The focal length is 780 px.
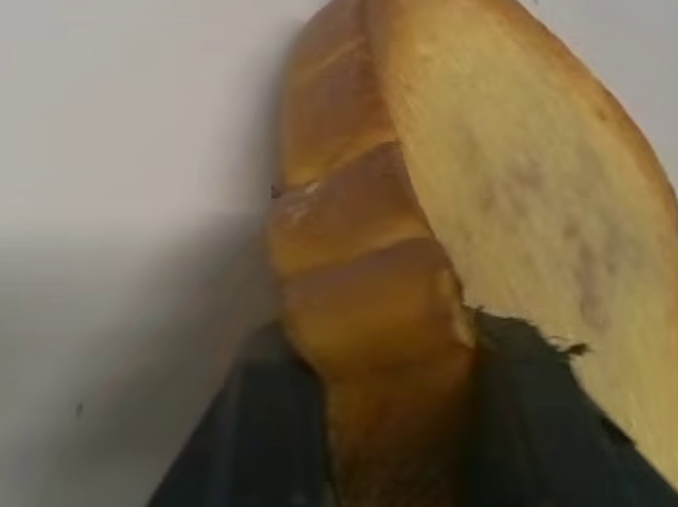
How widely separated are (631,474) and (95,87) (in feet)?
0.298

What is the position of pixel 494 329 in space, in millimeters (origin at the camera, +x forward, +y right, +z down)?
(83, 16, 8)

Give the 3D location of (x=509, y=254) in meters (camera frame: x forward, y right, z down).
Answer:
(0.134, 0.029, 0.000)

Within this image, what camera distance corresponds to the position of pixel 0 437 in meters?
0.087

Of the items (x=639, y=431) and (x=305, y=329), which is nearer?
(x=305, y=329)

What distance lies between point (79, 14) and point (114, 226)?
0.038m

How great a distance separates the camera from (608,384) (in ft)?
0.457

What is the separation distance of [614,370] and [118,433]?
91 mm

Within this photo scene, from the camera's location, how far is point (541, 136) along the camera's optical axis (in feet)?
0.519

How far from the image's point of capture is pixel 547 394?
7.2 centimetres

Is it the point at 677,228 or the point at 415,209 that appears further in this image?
the point at 677,228

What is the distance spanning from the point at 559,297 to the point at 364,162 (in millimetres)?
57

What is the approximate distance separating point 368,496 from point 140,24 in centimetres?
8.5

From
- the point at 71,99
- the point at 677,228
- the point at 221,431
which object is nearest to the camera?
the point at 221,431

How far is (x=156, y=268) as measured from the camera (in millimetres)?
108

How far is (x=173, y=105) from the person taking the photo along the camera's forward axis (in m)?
0.124

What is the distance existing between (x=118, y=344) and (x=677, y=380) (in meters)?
0.112

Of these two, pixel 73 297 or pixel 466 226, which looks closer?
pixel 73 297

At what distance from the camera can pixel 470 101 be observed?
14.3 cm

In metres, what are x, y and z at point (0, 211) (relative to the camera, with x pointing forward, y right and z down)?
(0.099, -0.044, -0.005)

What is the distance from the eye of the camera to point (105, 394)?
3.78 inches

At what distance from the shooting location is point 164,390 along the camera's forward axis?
0.101 metres

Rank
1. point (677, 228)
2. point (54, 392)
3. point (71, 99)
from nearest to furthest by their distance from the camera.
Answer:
point (54, 392)
point (71, 99)
point (677, 228)
